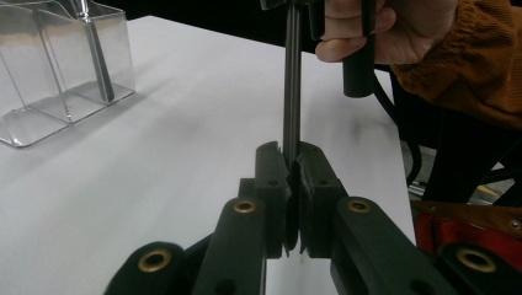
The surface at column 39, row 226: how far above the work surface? 0.0 centimeters.
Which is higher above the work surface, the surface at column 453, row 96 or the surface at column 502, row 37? The surface at column 502, row 37.
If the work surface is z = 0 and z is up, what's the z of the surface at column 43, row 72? 5.4 centimeters.
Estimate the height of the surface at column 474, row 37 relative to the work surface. 11.7 centimeters.
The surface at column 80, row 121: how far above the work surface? 0.0 centimeters.
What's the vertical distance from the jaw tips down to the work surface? 8.3 centimeters.
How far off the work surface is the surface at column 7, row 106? 3.8 centimeters.
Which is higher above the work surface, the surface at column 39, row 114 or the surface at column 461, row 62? The surface at column 461, row 62.
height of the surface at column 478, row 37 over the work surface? 11.8 centimeters.
